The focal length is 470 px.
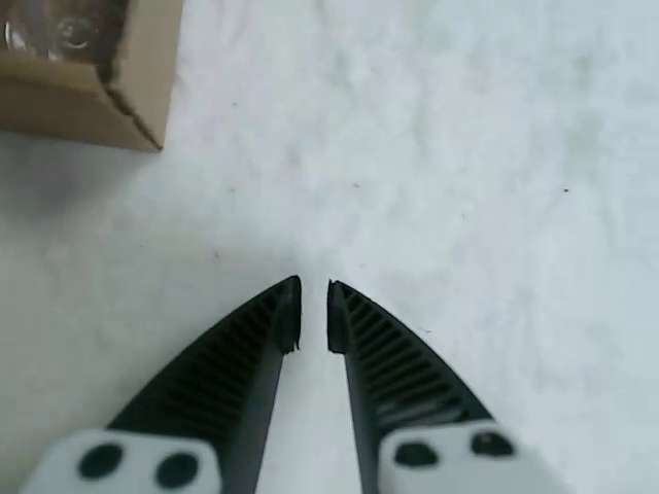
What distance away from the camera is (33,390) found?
13.4cm

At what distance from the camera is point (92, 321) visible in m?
0.137

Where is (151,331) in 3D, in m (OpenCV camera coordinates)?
(-0.051, 0.027, 0.139)

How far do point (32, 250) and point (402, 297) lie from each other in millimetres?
112

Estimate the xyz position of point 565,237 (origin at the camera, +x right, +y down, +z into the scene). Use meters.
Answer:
(0.081, -0.002, 0.158)

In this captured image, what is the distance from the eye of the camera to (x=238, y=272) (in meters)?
0.143

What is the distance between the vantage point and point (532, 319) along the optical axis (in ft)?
0.508

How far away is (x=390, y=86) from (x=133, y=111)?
0.276 feet

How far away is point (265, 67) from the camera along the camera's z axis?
0.486 feet

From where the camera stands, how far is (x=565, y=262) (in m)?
0.158

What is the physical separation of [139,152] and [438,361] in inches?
4.11

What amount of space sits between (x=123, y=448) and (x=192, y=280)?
0.229 ft

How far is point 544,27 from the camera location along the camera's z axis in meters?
0.161

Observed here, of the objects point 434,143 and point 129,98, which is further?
point 434,143

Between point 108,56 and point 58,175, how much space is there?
38 mm

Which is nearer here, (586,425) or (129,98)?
(129,98)

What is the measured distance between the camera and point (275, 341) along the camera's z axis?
114 mm

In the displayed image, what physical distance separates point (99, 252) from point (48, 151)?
0.033m

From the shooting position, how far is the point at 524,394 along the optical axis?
15.3cm

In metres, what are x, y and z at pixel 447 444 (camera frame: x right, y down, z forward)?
(0.021, 0.034, 0.079)
